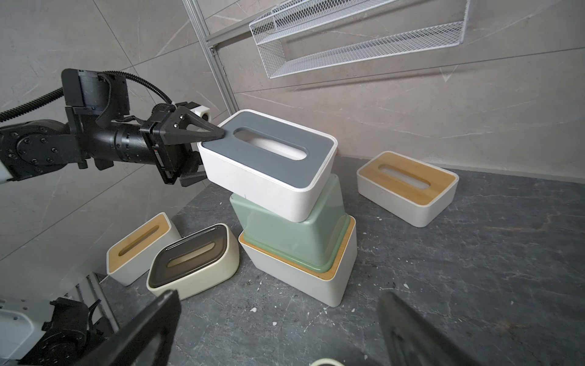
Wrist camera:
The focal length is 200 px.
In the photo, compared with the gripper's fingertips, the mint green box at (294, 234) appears higher.
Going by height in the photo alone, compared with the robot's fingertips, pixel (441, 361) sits lower.
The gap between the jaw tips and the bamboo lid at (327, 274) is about 24.9 centimeters.
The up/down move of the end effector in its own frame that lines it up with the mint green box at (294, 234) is 11.1 centimeters down.
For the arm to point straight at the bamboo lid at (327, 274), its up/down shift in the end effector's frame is 17.4 centimeters down.
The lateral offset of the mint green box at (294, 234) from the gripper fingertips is 1.6 centimeters to the right.
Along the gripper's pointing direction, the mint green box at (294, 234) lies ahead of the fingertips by 17.8 centimeters.
